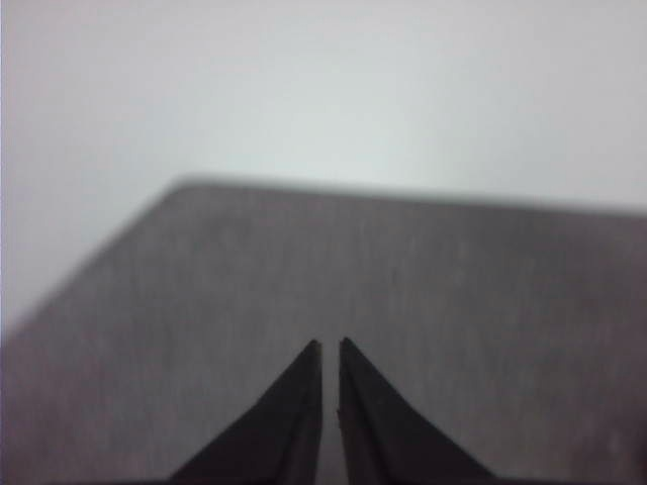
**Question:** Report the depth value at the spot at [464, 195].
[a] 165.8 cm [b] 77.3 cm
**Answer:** b

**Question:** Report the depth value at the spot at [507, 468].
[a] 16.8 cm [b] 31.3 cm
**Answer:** b

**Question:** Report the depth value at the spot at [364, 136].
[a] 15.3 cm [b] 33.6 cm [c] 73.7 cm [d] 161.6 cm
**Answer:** c

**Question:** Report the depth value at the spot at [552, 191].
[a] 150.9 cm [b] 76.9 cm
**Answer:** b

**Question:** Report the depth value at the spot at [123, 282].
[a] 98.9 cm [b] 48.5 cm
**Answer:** b

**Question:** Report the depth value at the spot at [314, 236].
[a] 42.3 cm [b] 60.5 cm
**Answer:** b

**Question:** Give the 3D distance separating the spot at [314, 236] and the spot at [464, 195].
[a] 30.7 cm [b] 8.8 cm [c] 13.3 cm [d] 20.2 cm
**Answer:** a

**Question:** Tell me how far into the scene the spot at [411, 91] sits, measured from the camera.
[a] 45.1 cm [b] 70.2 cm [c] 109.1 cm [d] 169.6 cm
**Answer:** b

